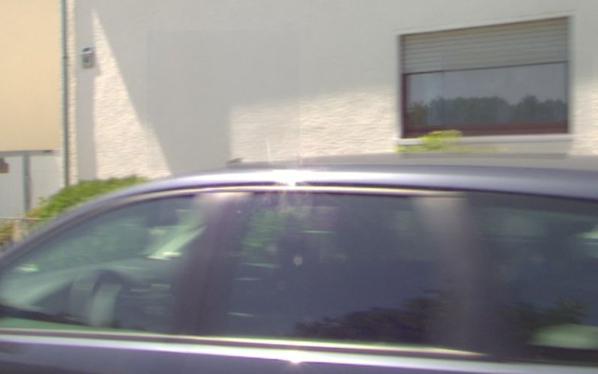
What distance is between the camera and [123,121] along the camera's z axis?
11.4 meters

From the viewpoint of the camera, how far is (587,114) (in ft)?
26.6

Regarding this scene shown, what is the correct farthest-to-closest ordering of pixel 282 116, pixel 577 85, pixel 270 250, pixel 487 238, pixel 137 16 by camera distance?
pixel 137 16 > pixel 282 116 > pixel 577 85 > pixel 270 250 > pixel 487 238

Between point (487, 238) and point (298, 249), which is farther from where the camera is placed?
point (298, 249)

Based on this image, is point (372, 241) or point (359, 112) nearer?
point (372, 241)

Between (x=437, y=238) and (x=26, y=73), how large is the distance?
52.2 ft

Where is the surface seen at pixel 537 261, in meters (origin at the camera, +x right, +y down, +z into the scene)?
(0.95, 0.29, 3.03)

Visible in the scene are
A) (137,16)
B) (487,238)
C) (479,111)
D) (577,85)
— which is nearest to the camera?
(487,238)

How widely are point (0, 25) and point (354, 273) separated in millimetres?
14779

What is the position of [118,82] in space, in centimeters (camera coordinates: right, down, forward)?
(-286, -158, 1143)

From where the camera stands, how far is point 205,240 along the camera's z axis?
220 centimetres

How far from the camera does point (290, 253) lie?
7.60 ft

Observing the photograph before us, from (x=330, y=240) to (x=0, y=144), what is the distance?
14.2 m

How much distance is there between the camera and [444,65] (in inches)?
352

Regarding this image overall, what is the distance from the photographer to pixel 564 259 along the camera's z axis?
8.54ft

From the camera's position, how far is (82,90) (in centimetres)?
1185

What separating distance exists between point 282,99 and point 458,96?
238 centimetres

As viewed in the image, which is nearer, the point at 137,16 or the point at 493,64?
the point at 493,64

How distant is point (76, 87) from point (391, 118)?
218 inches

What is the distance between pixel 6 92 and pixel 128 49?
5754 millimetres

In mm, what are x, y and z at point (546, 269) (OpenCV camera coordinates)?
(922, 298, 2837)

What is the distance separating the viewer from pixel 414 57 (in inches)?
359

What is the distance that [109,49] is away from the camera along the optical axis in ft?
37.8
